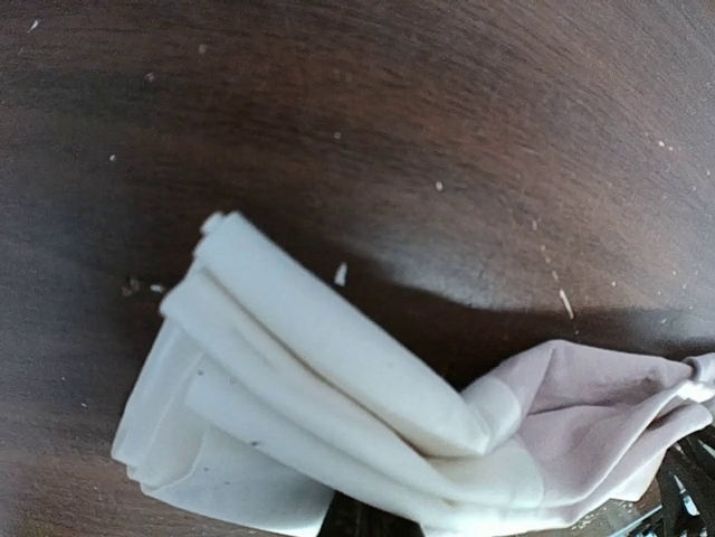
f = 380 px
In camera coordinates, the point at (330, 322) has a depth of 6 centimetres.
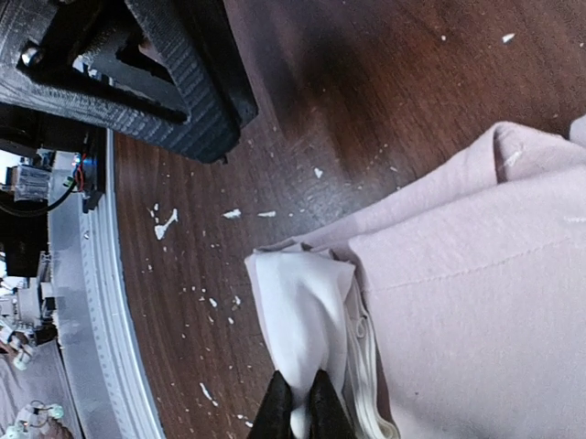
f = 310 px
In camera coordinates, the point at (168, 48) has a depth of 6 centimetres.
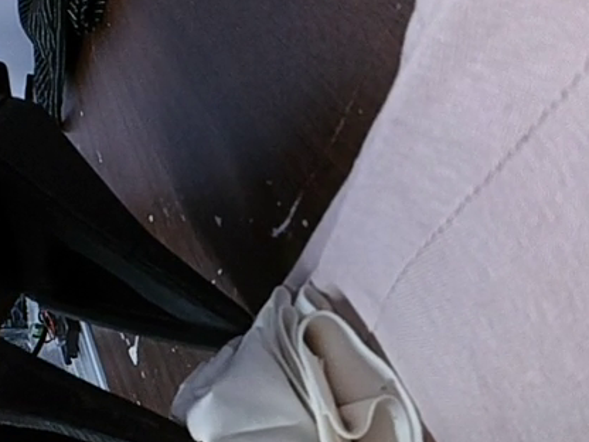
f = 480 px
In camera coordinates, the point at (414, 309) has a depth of 8 centimetres.
